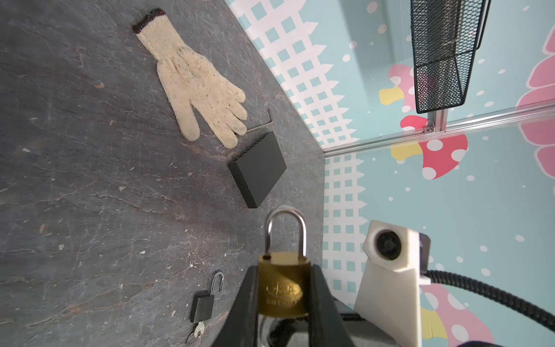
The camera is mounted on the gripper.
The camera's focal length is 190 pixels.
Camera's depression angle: 32°
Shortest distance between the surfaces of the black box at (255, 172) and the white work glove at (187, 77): 0.020 m
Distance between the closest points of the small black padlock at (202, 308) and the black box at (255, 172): 0.120 m
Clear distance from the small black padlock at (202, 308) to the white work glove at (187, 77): 0.197 m
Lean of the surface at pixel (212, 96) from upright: 84°
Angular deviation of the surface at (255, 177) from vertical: 89°
